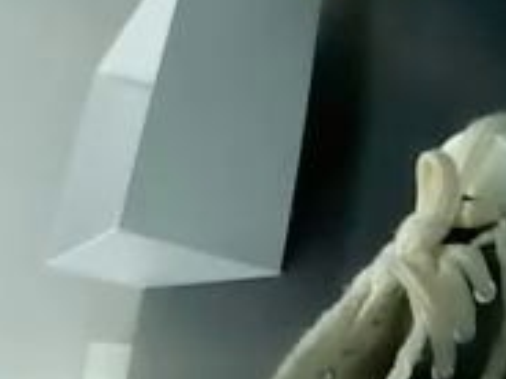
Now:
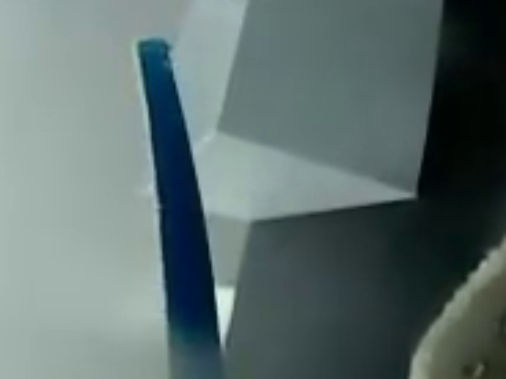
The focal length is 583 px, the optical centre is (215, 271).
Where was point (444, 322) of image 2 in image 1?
[279, 377]
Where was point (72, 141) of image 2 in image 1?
out of view
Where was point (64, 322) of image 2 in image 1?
out of view
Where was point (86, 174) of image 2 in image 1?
out of view
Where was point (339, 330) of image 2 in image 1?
out of view
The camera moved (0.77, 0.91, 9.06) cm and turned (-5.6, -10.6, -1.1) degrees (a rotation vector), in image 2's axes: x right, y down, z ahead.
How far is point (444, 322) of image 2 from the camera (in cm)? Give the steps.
Same point in image 1: (279, 377)
Lens distortion: too large to triangulate
Depth by eye: about 15.7 cm
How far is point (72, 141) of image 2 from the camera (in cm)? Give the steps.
Same point in image 1: out of view, so can't triangulate
Depth by eye: about 150.1 cm
